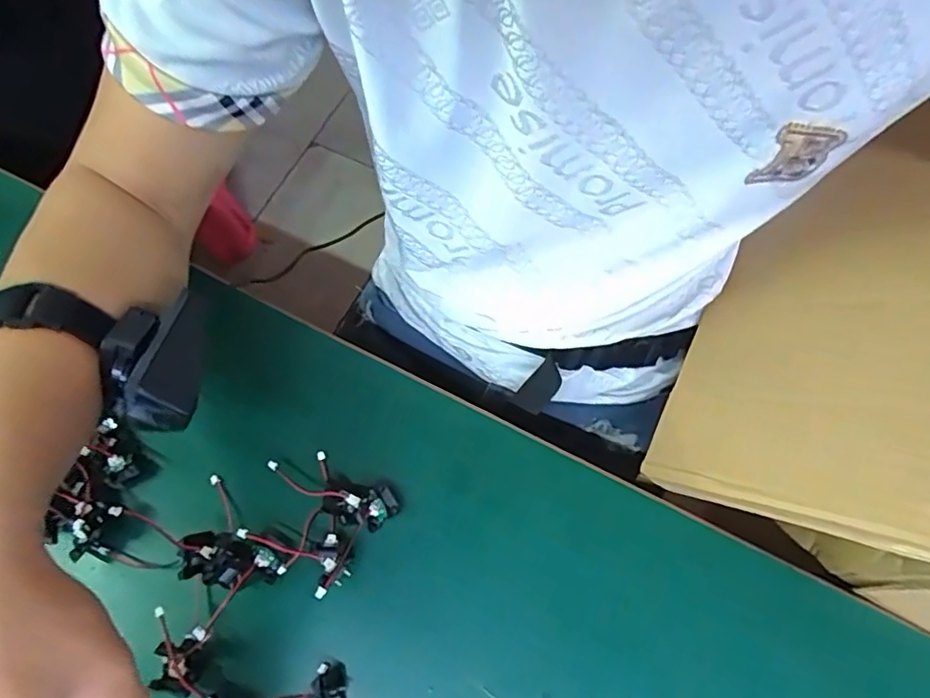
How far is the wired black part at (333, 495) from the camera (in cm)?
34.6
